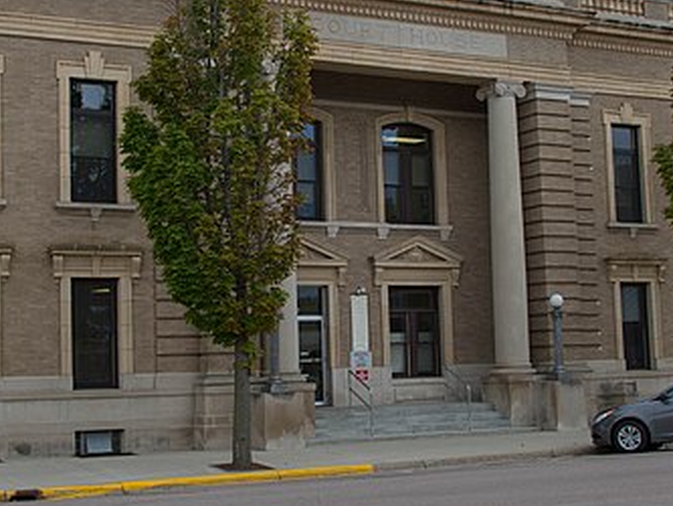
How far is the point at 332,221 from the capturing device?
30.0 metres

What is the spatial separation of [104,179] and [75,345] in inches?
135

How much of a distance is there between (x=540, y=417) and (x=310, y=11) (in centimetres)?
1055

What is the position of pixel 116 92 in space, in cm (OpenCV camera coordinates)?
(-453, -331, 2576)

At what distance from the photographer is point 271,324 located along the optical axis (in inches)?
869

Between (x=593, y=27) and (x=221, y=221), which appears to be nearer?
(x=221, y=221)

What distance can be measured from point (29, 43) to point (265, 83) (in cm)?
567

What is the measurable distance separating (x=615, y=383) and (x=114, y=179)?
1325 centimetres

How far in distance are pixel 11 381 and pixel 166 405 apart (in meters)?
3.15

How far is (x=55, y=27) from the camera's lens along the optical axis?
2511 centimetres

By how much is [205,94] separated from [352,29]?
6.71 m

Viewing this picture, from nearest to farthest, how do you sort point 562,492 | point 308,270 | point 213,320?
point 562,492 < point 213,320 < point 308,270

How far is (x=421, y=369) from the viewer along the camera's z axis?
31113 mm

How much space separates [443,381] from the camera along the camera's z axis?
1216 inches

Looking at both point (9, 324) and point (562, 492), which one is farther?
point (9, 324)

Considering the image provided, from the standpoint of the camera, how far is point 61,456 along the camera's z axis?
2436 centimetres

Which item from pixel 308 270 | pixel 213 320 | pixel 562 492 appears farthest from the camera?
pixel 308 270

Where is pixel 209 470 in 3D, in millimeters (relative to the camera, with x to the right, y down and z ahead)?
(-2159, 3675, 21525)

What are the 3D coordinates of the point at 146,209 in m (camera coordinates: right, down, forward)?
(-3.30, -0.75, 21.86)

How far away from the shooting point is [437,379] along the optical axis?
30.9 meters

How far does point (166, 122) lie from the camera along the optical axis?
2215cm

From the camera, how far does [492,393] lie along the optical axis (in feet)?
98.3

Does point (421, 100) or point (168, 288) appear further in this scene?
point (421, 100)
